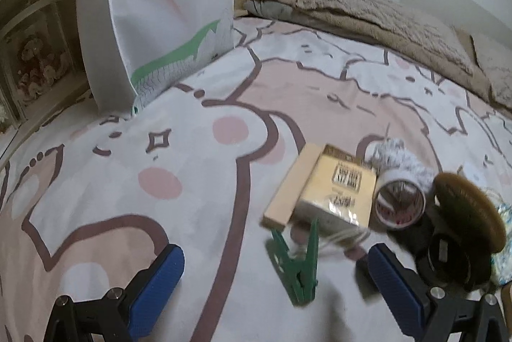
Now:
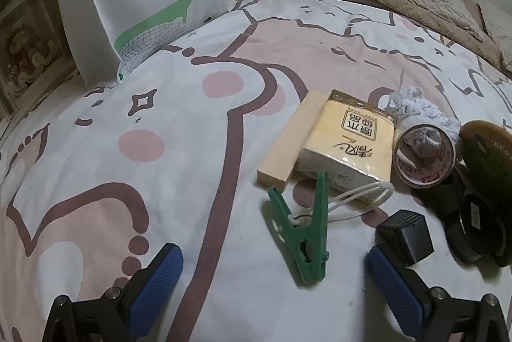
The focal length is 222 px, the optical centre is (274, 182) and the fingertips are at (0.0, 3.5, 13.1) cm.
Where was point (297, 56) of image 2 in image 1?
[297, 104]
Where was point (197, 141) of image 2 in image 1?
[210, 185]
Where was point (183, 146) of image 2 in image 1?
[198, 188]
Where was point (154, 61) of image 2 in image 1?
[167, 98]
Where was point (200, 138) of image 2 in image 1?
[213, 182]
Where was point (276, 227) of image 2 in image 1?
[278, 261]
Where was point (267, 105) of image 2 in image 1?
[269, 154]
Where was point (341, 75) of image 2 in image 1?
[335, 125]
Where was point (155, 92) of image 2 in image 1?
[170, 131]
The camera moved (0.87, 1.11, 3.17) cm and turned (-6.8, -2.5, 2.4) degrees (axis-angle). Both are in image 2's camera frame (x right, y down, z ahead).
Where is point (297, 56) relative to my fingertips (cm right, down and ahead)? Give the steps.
Match in image 1: (297, 104)
Lens distortion: too large to triangulate
Depth by eye ≈ 22.4 cm
Right of the camera ≈ 2.7 cm
Down from the camera ≈ -14.5 cm
From the fingertips = (right, down, depth) - fingertips = (2.7, -14.5, 22.4) - (0.0, 3.5, 13.1) = (2.7, -18.0, 9.3) cm
Between the fingers? no
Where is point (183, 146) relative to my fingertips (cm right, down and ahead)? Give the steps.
Match in image 1: (198, 188)
Lens distortion: too large to triangulate
Depth by eye ≈ 13.9 cm
Right of the camera ≈ -6.1 cm
Down from the camera ≈ -2.5 cm
From the fingertips = (right, down, depth) - fingertips = (-6.1, -2.5, 13.9) - (0.0, 3.5, 13.1) = (-6.1, -6.0, 0.8) cm
Between the fingers? no
